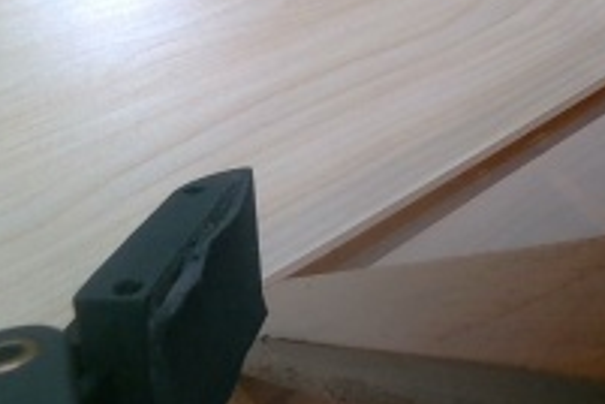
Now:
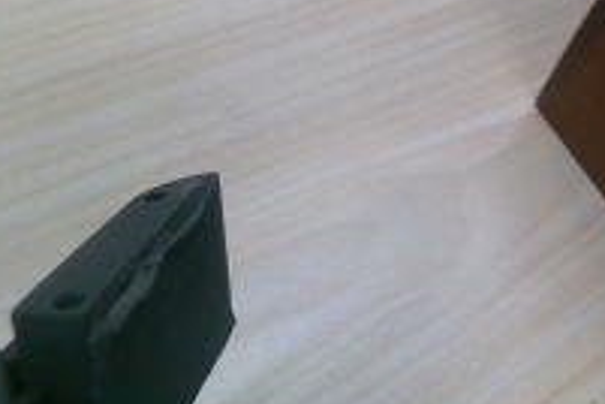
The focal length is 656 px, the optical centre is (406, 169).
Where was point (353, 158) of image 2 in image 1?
out of view
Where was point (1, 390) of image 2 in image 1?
on the gripper
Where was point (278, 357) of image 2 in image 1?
out of view
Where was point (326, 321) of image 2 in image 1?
out of view
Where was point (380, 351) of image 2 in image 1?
out of view
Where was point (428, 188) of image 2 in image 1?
out of view
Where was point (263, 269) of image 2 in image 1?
out of view
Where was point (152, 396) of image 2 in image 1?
on the gripper
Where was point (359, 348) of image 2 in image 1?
out of view
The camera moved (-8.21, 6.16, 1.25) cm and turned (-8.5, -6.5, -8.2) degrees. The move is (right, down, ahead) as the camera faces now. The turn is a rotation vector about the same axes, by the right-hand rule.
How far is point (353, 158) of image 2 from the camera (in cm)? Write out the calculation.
In image 1: out of view, so can't triangulate
Depth by eye ~ 18.6 cm
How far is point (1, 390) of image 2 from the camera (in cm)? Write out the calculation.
In image 1: it moves with the camera, so can't triangulate
Depth by eye ~ 5.8 cm
